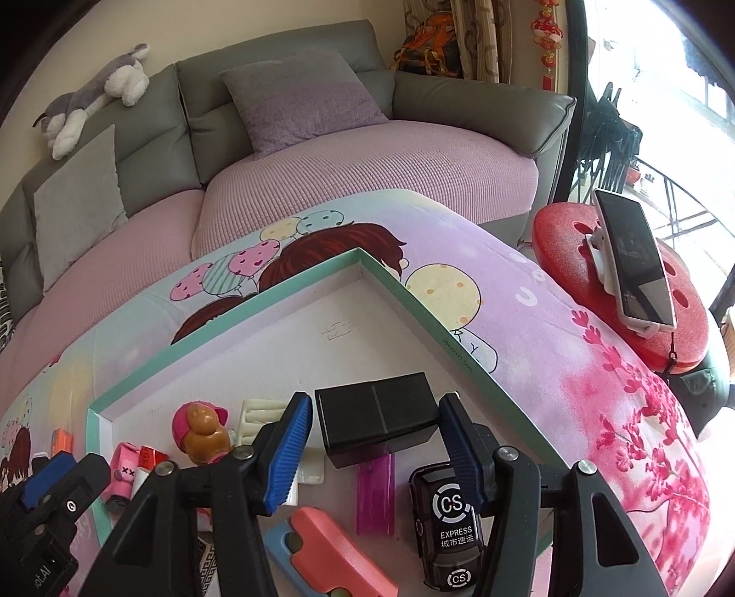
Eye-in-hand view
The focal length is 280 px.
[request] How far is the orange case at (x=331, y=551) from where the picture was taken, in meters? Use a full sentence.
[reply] Measured from the camera, the orange case at (x=331, y=551) is 0.100 m away.
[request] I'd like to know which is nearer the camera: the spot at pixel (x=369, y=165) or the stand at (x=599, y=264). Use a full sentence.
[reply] Of the spot at pixel (x=369, y=165) and the stand at (x=599, y=264), the one in front from the camera's view is the stand at (x=599, y=264).
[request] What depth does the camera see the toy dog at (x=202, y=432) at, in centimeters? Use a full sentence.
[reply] The toy dog at (x=202, y=432) lies at roughly 12.9 cm from the camera.
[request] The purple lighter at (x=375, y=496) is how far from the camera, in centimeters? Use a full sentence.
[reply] The distance between the lens and the purple lighter at (x=375, y=496) is 12.8 cm.
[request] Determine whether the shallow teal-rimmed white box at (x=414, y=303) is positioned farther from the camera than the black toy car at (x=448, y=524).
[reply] yes
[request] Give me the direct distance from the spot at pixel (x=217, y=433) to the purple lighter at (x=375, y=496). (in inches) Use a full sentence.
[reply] The real-world distance between the spot at pixel (x=217, y=433) and the purple lighter at (x=375, y=496) is approximately 3.7 in.
